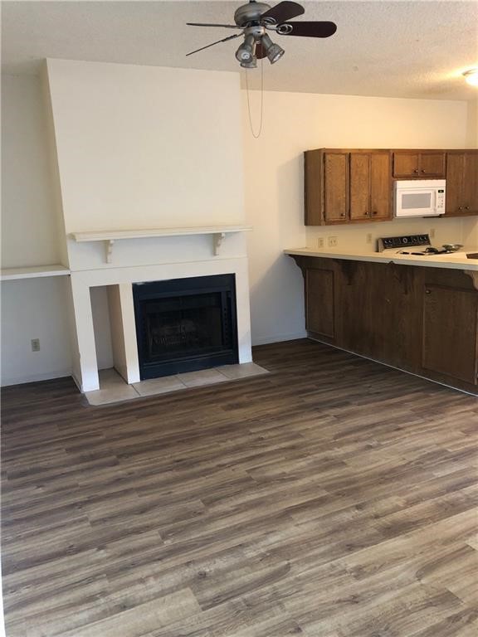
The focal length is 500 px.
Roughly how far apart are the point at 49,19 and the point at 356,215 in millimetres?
3450

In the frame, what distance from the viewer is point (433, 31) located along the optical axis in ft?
11.3

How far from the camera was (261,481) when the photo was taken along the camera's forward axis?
107 inches

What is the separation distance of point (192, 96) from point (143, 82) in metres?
0.42

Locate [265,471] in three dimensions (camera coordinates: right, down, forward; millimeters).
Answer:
(147, 858, 2822)

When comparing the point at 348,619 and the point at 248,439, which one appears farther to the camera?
the point at 248,439

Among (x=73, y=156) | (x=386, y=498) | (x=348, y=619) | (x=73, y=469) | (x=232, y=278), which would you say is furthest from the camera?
(x=232, y=278)

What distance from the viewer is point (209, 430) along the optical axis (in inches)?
134

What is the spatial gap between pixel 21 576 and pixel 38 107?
3.65 m

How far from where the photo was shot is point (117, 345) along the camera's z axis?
461 cm

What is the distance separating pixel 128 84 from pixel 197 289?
1.77m

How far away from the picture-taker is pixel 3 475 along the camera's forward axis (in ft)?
9.60

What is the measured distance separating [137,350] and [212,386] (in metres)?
0.73

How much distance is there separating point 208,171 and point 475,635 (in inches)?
150

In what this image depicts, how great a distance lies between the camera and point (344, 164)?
5.23 m

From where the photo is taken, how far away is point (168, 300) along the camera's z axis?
14.8ft

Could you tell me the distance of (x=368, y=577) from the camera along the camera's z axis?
6.46ft

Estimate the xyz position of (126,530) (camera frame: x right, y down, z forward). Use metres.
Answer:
(-0.53, 1.00, 2.36)

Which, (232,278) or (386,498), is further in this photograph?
(232,278)

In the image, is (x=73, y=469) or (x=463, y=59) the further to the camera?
(x=463, y=59)

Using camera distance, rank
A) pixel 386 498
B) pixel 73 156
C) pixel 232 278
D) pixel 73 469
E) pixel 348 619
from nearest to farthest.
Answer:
pixel 348 619 → pixel 386 498 → pixel 73 469 → pixel 73 156 → pixel 232 278

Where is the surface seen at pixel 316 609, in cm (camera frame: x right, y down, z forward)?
(28, 106, 183)

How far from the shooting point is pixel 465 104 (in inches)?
245
